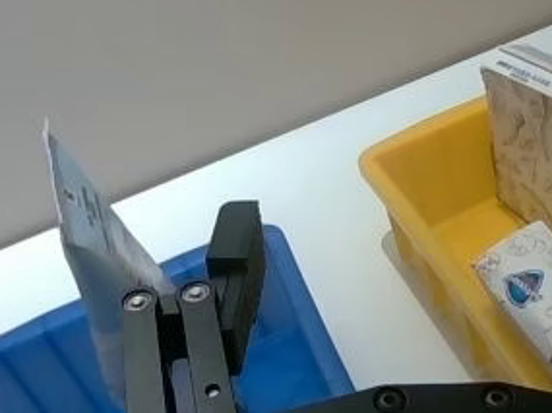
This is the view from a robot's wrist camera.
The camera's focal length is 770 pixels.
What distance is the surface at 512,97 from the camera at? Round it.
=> Maybe 34 centimetres.
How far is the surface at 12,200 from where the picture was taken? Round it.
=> The surface at 12,200 sits about 53 centimetres away.
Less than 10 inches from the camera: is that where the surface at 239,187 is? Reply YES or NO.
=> NO
